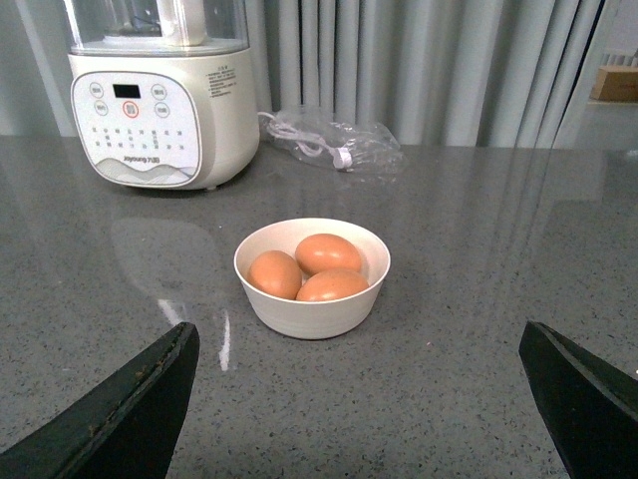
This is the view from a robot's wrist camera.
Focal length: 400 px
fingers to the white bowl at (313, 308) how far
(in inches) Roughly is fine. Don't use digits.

six inches

